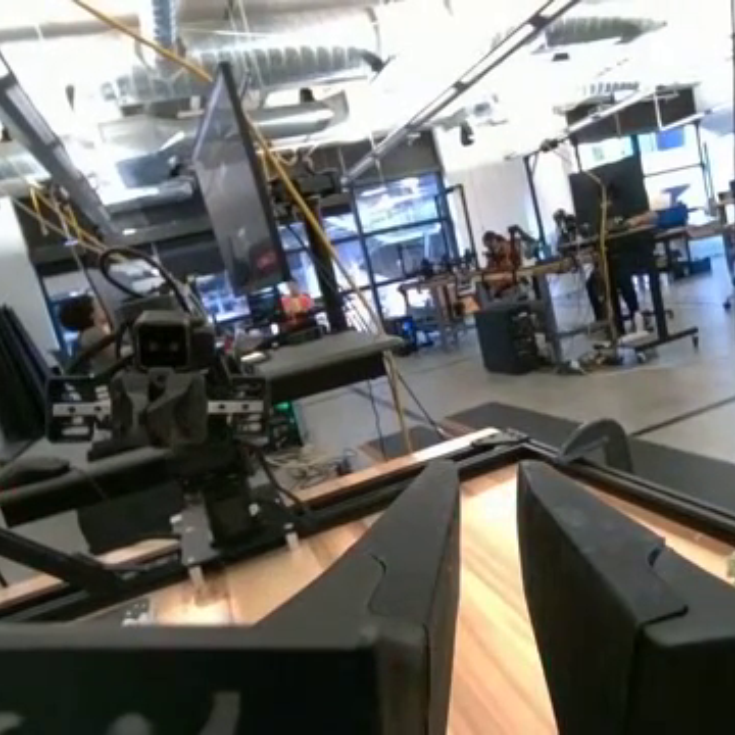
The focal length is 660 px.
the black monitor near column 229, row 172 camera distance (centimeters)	123
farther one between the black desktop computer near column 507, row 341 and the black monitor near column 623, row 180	black desktop computer
